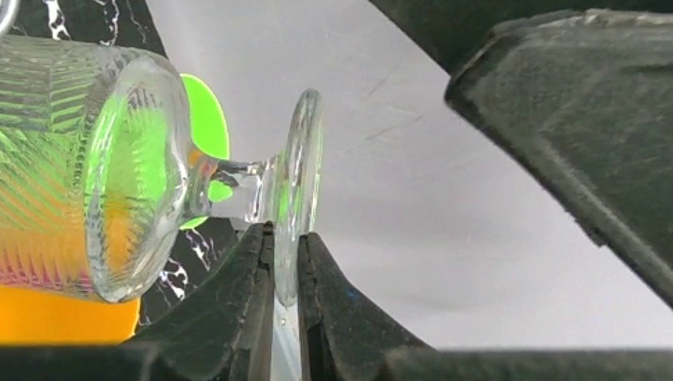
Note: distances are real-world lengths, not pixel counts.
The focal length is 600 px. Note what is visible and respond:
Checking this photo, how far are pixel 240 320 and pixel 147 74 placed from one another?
3.01 inches

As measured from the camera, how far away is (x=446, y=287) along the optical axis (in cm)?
67.6

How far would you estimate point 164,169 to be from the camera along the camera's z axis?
144 millimetres

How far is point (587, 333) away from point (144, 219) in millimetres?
611

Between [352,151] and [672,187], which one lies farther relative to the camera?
[352,151]

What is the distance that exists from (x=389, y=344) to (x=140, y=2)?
513mm

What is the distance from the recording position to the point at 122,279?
14.1cm

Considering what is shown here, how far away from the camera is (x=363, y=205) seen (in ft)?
2.090

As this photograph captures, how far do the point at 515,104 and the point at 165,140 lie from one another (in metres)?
0.092

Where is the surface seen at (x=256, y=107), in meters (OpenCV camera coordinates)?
(-0.081, -0.084, 0.598)

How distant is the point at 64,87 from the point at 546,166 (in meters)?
0.103

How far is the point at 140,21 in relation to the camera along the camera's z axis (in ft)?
1.716

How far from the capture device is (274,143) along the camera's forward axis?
619 mm

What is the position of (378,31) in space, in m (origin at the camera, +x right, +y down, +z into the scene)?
(0.035, -0.136, 0.509)

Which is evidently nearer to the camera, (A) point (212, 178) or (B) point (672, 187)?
(B) point (672, 187)

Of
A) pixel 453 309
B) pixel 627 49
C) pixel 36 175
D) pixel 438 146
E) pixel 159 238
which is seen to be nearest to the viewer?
pixel 627 49

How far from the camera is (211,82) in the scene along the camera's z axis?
0.596 m

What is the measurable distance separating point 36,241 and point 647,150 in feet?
0.393

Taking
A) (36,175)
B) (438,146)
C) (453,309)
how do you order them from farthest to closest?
1. (453,309)
2. (438,146)
3. (36,175)

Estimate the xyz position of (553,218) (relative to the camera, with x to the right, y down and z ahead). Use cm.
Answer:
(20.0, 2.5, 57.1)

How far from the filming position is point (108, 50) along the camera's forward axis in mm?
141

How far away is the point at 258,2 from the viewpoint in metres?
0.525

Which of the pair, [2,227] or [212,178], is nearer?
[2,227]
